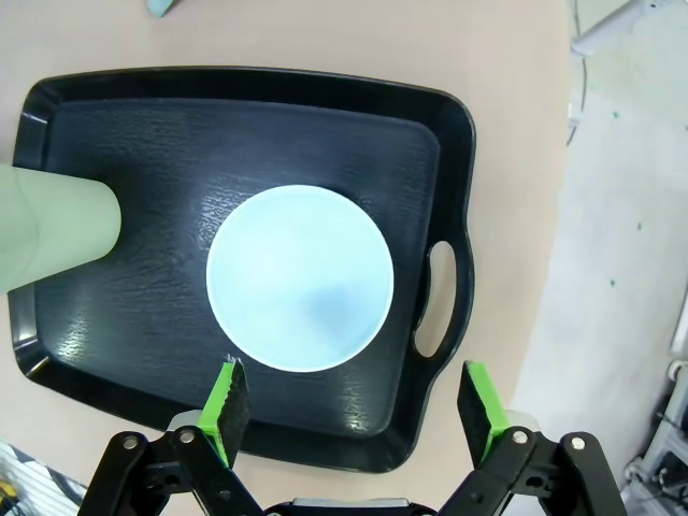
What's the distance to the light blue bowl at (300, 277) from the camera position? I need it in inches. ~9.2 inches
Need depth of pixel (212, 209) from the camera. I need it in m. ~0.278 meters
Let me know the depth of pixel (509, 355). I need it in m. ~0.293 meters
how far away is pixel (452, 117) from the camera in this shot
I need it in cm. ~25.0 centimeters
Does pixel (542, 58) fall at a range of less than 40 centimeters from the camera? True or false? true
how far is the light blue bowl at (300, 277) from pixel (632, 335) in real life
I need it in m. ~1.529 meters
